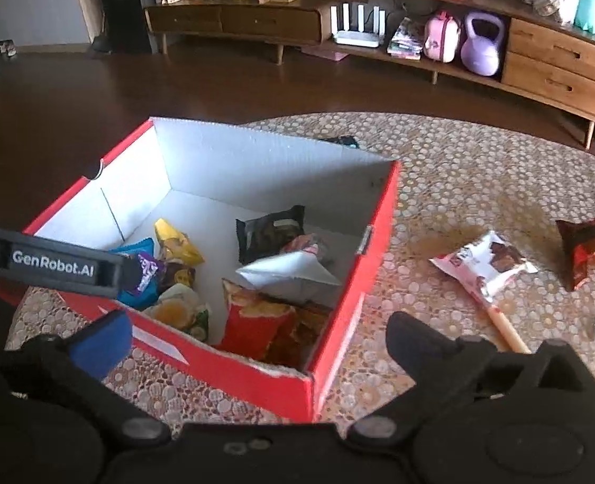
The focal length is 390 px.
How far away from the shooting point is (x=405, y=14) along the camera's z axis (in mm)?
1604

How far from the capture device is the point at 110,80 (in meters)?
2.038

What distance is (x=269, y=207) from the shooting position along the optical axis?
432mm

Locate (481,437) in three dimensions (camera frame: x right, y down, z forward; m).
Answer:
(0.030, 0.031, 0.053)

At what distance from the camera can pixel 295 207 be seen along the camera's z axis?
16.14 inches

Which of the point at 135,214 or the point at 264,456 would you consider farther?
the point at 135,214

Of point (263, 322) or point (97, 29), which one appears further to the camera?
point (97, 29)

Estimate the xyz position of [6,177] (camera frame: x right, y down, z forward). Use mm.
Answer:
(-1360, -292, 1466)

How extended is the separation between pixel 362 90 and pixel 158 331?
1.666 metres

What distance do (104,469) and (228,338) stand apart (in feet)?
0.762

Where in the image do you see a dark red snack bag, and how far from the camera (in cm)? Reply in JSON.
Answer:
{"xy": [592, 249], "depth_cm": 33.0}

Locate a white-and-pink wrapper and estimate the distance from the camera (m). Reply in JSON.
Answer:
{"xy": [489, 265], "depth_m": 0.348}

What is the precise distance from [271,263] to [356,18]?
179.1 cm

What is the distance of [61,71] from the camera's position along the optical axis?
231.0 centimetres

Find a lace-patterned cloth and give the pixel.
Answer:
[481,180]

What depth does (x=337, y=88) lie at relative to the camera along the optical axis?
170.4cm

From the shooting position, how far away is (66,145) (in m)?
1.587

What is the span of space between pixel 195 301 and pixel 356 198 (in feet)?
0.581

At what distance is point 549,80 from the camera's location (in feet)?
4.130
